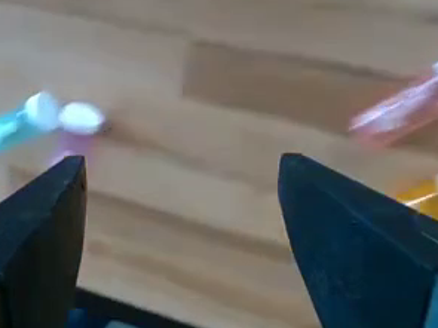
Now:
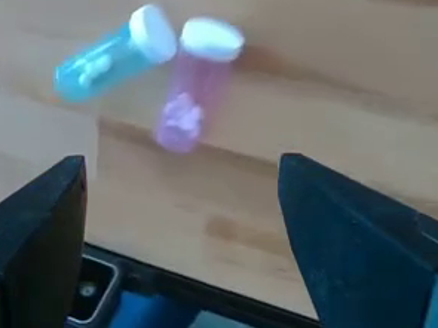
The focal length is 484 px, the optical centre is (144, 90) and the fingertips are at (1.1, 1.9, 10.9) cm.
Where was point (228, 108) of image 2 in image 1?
[98, 162]
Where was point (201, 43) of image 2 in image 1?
[74, 121]
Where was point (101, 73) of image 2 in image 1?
[10, 133]
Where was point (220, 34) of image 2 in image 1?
[88, 115]
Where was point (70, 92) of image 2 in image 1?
out of view
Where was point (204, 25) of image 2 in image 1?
[78, 108]
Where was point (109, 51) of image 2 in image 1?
[16, 118]
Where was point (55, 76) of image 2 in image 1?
out of view
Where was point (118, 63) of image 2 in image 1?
[21, 127]
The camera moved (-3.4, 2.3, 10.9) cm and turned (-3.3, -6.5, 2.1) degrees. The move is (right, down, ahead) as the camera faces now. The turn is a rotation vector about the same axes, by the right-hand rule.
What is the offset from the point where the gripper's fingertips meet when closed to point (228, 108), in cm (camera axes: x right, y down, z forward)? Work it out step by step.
Same point in image 1: (98, 162)
Lens distortion: small
Without the rotation = (98, 162) rotated by (3.3, 6.5, -2.1) degrees = (155, 134)
Disparity in x = 155 - 228 = -73 px
Pixels from centre = 155 - 144 = 11 px
Depth = (focal length * move right - pixels from centre * move ahead) / disparity = (484 * (-3.4) - 11 * 10.9) / (-73) = (-1645.6 - 119.9) / (-73) = -1765.5 / (-73) = 24.2 cm
Right of the camera = (x - centre x) * depth / focal length = (228 - 144) * 24.2 / 484 = 4.2 cm
Down from the camera = (y - centre y) * depth / focal length = (108 - 90) * 24.2 / 484 = 0.9 cm
Offset = (right, down, depth) - fingertips = (4.2, 0.9, 24.2) - (1.1, 1.9, 10.9) = (3.1, -1.0, 13.3) cm
Between the fingers? no
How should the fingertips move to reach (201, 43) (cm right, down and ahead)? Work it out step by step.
Same point in image 1: (74, 121)
Lens distortion: small
Without the rotation = (74, 121) rotated by (3.3, 6.5, -2.1) degrees = (130, 94)
Disparity in x = 130 - 201 = -71 px
Pixels from centre = 130 - 144 = -14 px
Depth = (focal length * move right - pixels from centre * move ahead) / disparity = (484 * (-3.4) - (-14) * 10.9) / (-71) = (-1645.6 - (-152.6)) / (-71) = -1493 / (-71) = 21.0 cm
Right of the camera = (x - centre x) * depth / focal length = (201 - 144) * 21.0 / 484 = 2.5 cm
Down from the camera = (y - centre y) * depth / focal length = (43 - 90) * 21.0 / 484 = -2.0 cm
Offset = (right, down, depth) - fingertips = (2.5, -2.0, 21.0) - (1.1, 1.9, 10.9) = (1.4, -3.9, 10.1) cm
Between the fingers? no
